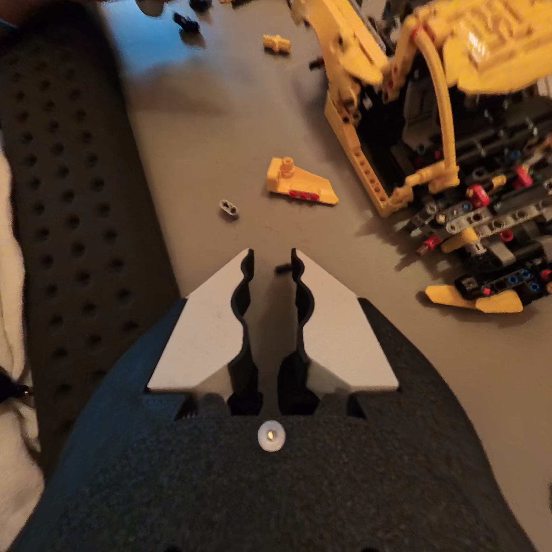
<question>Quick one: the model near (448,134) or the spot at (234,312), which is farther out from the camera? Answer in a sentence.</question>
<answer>From the camera's viewpoint, the farther of the spot at (234,312) and the model near (448,134) is the model near (448,134).</answer>
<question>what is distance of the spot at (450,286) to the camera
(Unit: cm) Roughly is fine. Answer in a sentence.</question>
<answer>In this image, the depth of the spot at (450,286) is roughly 15 centimeters.</answer>
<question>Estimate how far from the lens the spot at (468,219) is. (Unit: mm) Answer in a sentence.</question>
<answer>From where the picture was taken, the spot at (468,219) is about 140 millimeters away.</answer>
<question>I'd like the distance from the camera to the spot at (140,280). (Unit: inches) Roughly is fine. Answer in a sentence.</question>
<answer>Seen from the camera, the spot at (140,280) lies at a depth of 6 inches.</answer>
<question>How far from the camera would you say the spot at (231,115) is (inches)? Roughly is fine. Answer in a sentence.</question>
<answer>Measured from the camera, the spot at (231,115) is 8 inches away.</answer>
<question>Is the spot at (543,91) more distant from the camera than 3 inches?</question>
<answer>yes</answer>
